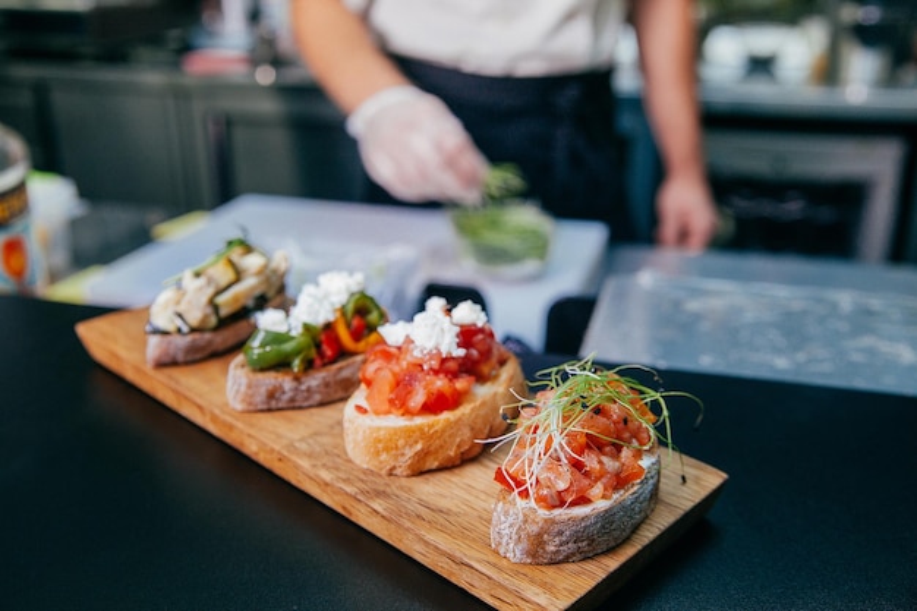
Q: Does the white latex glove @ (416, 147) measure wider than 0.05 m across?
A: yes
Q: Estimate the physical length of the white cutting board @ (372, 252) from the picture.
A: 0.57 m
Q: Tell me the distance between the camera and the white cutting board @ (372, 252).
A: 1.62 m
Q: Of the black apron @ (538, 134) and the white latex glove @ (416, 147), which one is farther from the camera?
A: the black apron
